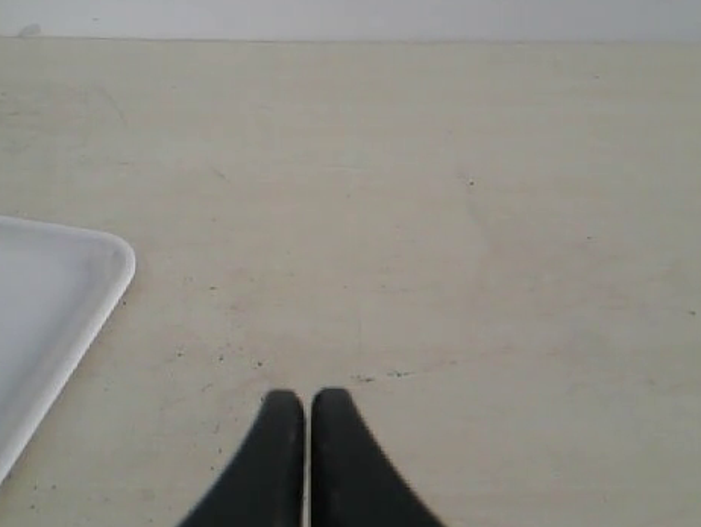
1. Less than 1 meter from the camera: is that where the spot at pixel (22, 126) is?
yes
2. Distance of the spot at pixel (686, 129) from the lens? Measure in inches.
roughly 21.7 inches
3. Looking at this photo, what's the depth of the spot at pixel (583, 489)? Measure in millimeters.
roughly 308 millimeters
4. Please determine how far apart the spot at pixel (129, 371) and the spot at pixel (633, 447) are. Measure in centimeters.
roughly 22.4 centimeters
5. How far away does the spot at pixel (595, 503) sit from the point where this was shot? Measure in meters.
roughly 0.303 meters
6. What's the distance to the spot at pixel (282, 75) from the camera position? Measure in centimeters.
roughly 59.9 centimeters
